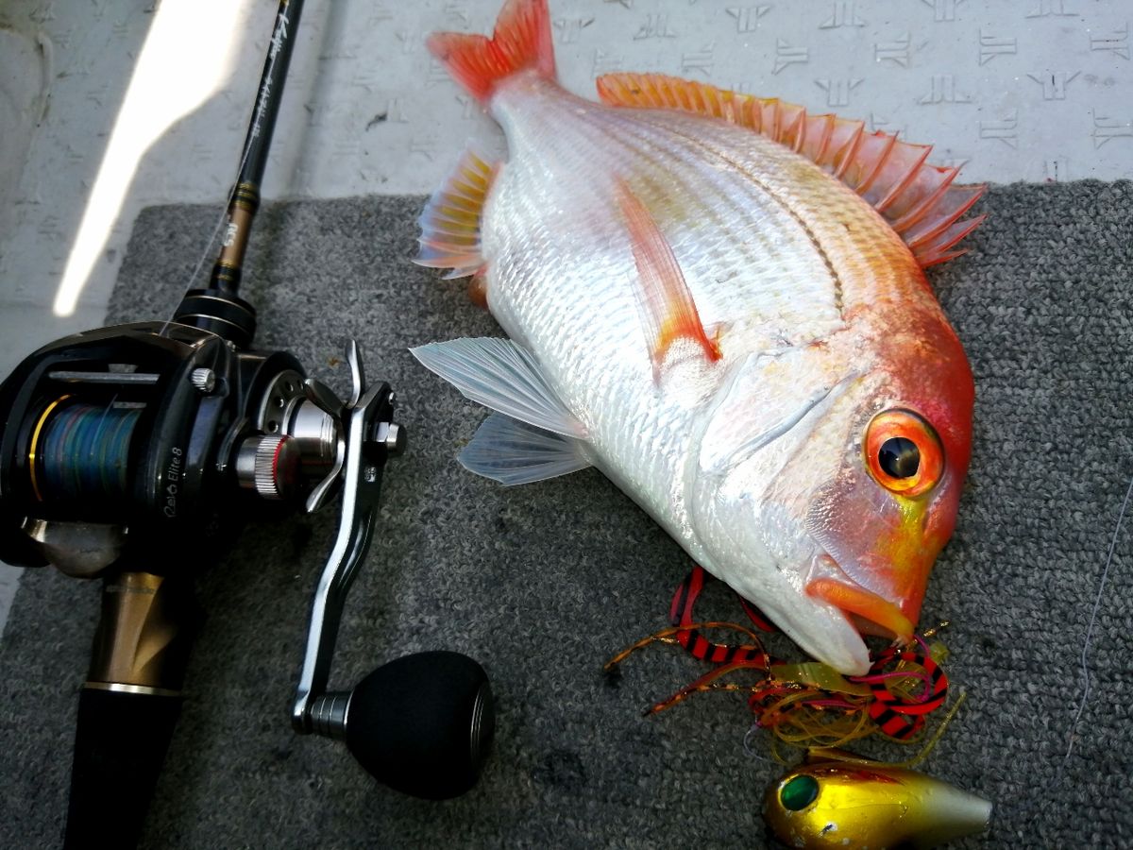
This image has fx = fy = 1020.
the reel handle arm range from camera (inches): 10.7
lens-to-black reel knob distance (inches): 9.7
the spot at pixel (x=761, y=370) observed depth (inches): 9.7
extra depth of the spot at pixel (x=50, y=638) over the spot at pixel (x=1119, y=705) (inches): 2.3
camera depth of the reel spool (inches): 10.3
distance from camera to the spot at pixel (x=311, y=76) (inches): 15.8
